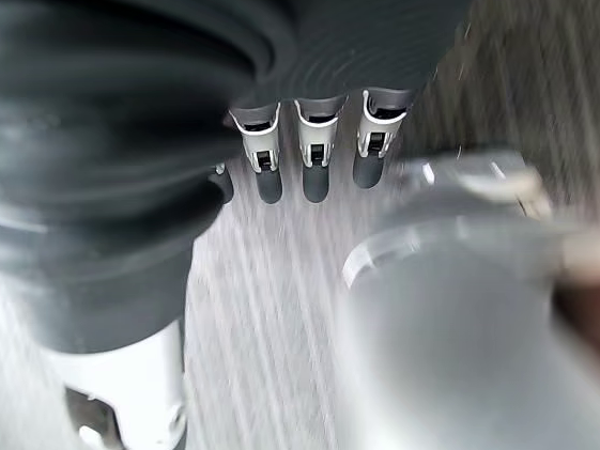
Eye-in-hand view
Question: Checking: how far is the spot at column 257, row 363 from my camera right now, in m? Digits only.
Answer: 0.745

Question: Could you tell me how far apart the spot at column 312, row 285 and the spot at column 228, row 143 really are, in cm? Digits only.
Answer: 64.0

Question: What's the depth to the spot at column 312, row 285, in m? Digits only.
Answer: 0.695

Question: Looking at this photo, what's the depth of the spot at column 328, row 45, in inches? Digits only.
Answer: 3.1

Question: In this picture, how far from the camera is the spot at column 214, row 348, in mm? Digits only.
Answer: 767

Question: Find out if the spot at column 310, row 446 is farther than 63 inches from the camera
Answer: No

